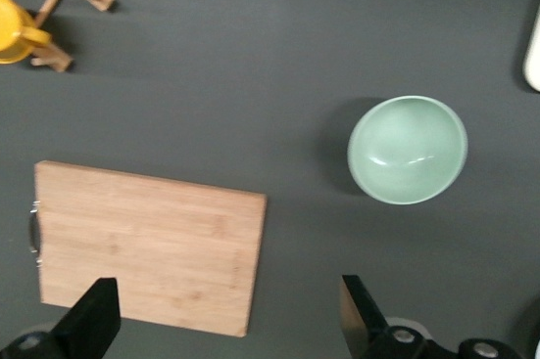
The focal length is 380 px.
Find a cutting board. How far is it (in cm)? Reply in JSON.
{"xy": [178, 242], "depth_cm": 55.3}
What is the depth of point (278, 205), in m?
0.540
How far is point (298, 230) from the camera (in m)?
0.547
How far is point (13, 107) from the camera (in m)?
0.533
